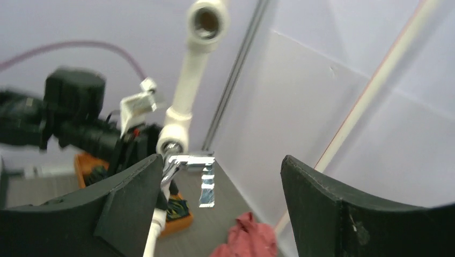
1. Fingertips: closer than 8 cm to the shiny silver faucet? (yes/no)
no
